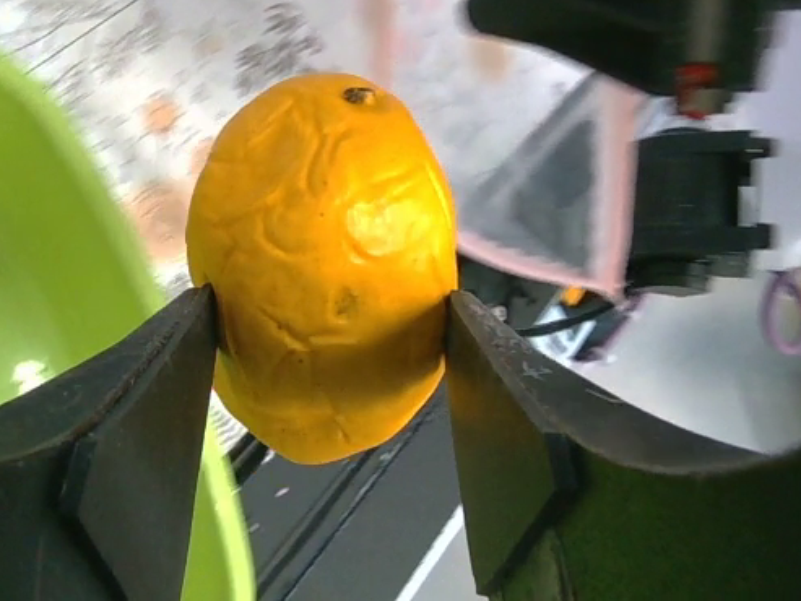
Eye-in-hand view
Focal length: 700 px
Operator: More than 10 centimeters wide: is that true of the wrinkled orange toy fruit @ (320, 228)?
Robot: No
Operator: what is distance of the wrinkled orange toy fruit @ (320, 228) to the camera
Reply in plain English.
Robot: The wrinkled orange toy fruit @ (320, 228) appears at a camera distance of 12.7 centimeters.
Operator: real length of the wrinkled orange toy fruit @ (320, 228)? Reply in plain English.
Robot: From one end to the other, the wrinkled orange toy fruit @ (320, 228) is roughly 7.8 centimeters.
